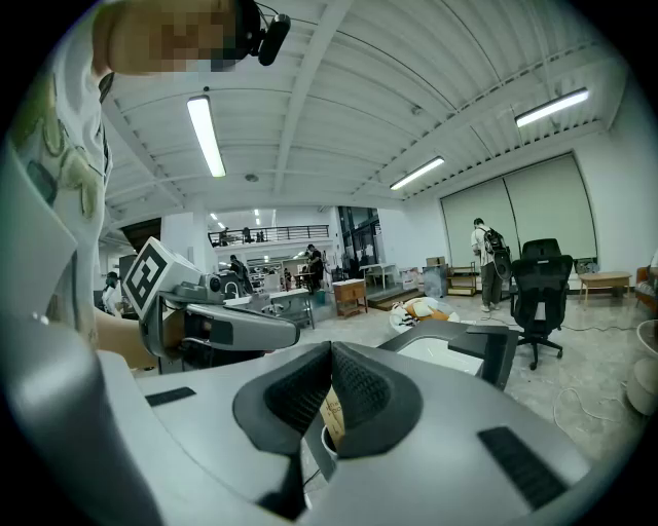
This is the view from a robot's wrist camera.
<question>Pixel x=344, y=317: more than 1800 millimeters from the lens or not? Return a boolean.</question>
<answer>True</answer>
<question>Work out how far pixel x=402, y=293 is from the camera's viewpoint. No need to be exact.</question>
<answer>411 centimeters.</answer>
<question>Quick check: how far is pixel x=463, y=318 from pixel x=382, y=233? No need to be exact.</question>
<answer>421 centimeters.</answer>
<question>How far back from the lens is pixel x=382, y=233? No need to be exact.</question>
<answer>575 centimeters.</answer>
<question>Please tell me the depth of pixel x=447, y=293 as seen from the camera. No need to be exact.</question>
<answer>362 centimeters.</answer>
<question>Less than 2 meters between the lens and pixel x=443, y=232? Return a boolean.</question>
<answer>False</answer>
